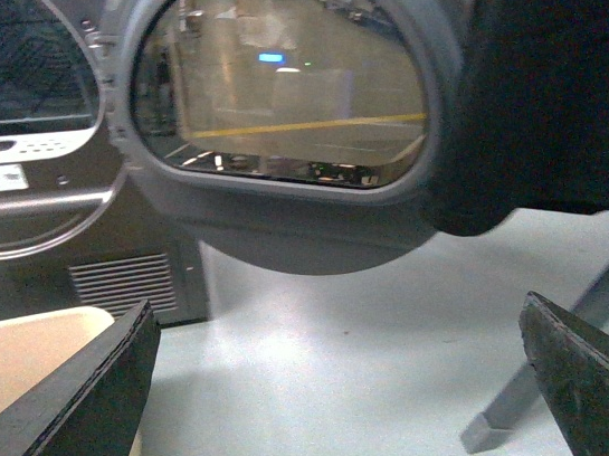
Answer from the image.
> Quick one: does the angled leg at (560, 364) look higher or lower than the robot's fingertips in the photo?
lower
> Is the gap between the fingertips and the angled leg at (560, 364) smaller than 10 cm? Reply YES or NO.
YES
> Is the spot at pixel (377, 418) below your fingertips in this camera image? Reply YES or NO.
YES
